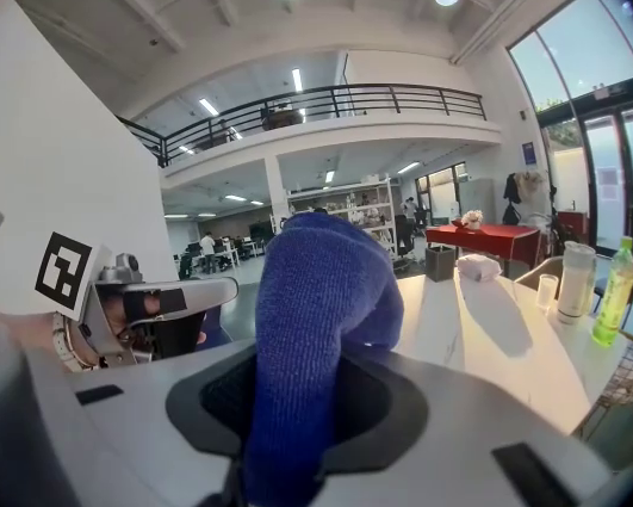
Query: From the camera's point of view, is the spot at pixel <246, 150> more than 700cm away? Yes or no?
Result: No.
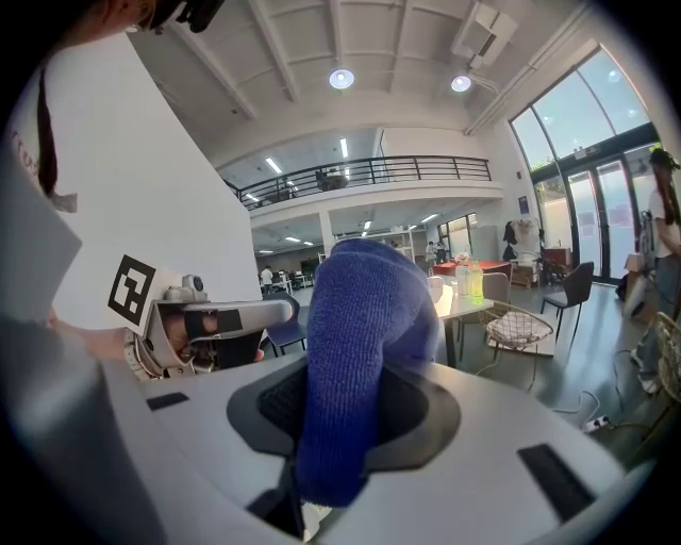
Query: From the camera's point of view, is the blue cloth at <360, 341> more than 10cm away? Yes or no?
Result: No.
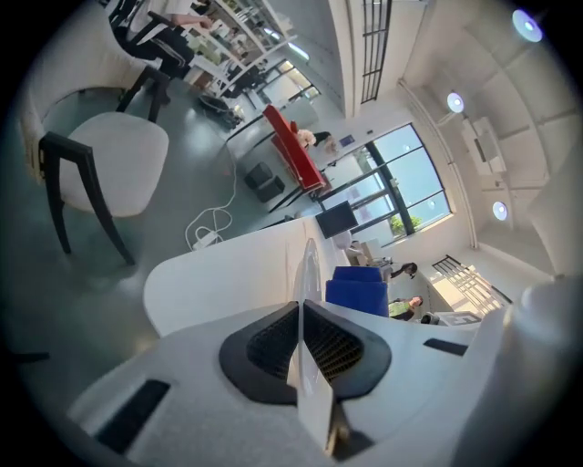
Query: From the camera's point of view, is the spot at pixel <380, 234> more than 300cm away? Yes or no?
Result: Yes.
